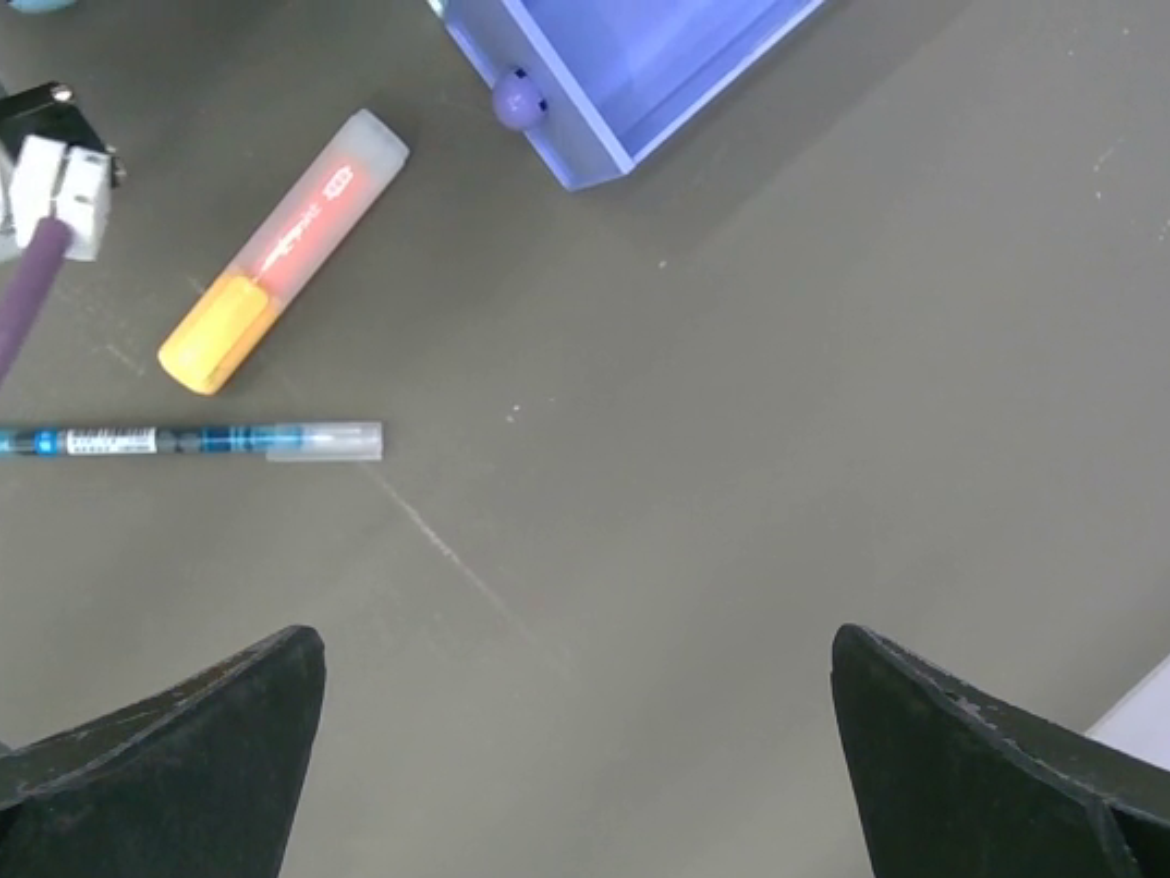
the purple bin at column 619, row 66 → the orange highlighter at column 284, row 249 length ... 14 centimetres
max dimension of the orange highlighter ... 12 centimetres
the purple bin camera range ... 32 centimetres
